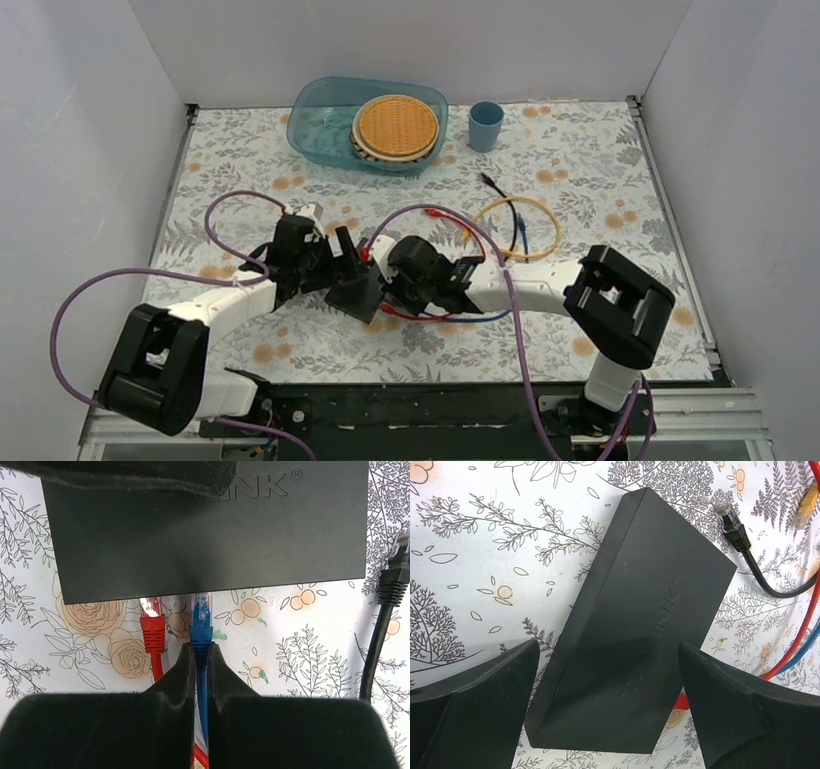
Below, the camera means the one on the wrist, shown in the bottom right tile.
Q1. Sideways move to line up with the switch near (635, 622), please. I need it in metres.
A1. For the fingers to line up with the switch near (635, 622), the hand should shift 0.017 m right.

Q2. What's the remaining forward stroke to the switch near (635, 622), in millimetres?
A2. Projected onto the approach axis, the distance from the fingertips to the switch near (635, 622) comes to 14 mm.

